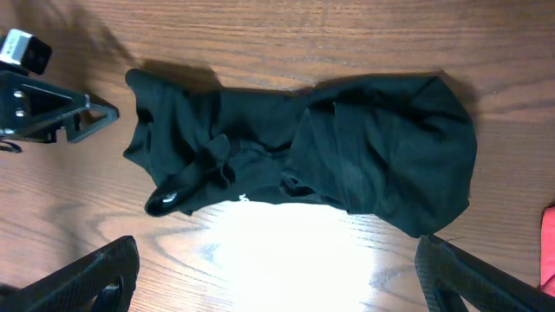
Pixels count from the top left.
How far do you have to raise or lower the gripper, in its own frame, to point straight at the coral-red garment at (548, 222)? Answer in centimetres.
down 11.2 cm

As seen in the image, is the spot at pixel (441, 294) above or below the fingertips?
below

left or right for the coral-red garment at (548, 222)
right

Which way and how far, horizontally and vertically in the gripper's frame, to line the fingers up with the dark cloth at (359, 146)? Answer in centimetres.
right 8.8 cm, down 4.5 cm

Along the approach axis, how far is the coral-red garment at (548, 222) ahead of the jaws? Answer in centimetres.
16.4 cm

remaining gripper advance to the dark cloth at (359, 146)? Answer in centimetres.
20.2 cm

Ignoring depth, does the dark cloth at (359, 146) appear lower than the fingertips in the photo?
no

